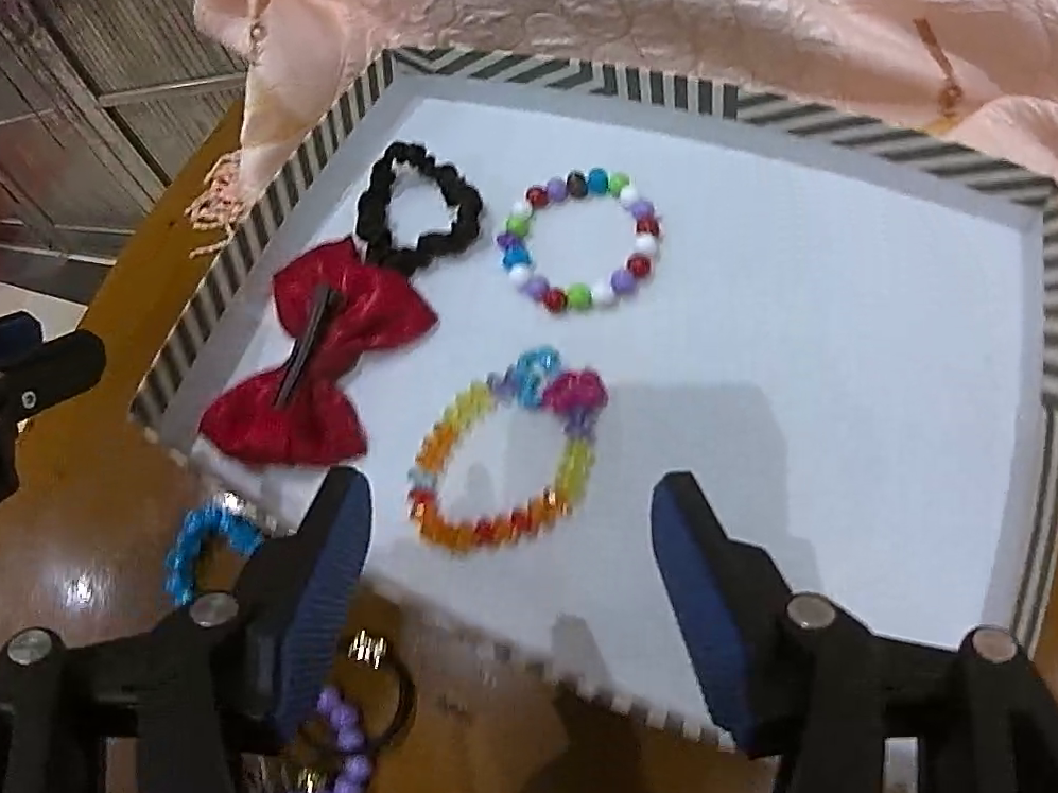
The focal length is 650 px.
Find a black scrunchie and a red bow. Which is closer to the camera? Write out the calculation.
Black scrunchie: at (460, 196), depth ≈ 28.0 cm
Red bow: at (312, 431), depth ≈ 23.7 cm
Compare the depths: 23.7 < 28.0
Closer to the camera: red bow
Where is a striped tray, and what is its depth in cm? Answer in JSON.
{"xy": [849, 340], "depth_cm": 21.5}
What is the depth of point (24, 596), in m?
0.241
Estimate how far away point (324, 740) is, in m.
0.181
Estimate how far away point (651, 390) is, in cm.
22.6
